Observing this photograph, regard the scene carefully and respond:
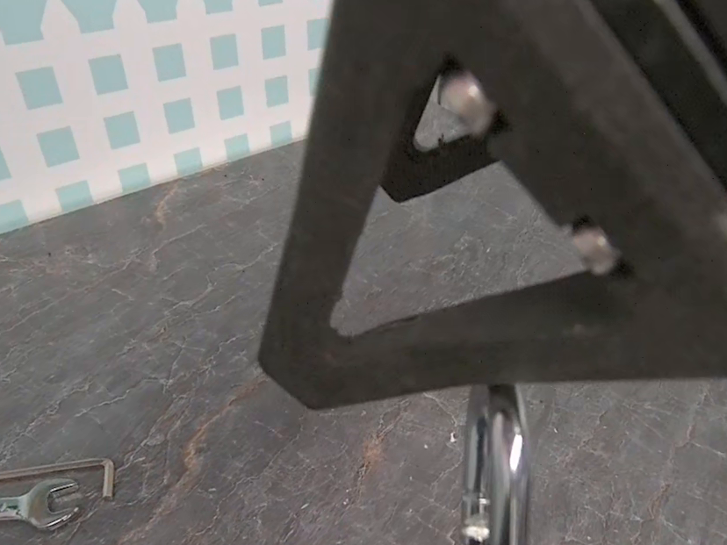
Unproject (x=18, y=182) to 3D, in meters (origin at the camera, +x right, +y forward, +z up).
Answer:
(-0.312, 0.580, 0.073)

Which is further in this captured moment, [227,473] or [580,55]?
[227,473]

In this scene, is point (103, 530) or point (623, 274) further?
point (103, 530)

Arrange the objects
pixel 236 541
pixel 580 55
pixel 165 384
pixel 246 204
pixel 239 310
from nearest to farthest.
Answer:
1. pixel 580 55
2. pixel 236 541
3. pixel 165 384
4. pixel 239 310
5. pixel 246 204

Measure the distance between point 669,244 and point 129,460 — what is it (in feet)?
1.199

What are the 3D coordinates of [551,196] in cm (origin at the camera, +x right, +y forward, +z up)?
(2.2, 6.6, 0.8)

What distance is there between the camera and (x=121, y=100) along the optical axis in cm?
61.2

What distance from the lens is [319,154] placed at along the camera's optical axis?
0.077m

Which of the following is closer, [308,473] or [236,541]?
[236,541]

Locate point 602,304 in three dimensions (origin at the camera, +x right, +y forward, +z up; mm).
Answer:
(32, 76, -4)

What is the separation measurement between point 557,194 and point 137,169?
0.643 metres

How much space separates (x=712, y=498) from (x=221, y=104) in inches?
23.13

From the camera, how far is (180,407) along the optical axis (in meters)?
0.397

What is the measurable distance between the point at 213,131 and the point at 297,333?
0.626 metres

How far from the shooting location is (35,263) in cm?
51.2

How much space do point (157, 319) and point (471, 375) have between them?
0.413 m

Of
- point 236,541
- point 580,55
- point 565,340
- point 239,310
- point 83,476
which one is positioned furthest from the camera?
point 239,310

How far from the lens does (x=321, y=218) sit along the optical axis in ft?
0.275

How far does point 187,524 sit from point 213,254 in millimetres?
252

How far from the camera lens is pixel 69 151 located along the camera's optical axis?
23.58 inches

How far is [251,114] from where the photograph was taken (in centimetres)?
71.0

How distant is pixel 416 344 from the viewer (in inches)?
3.63

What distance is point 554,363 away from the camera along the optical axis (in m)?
0.080
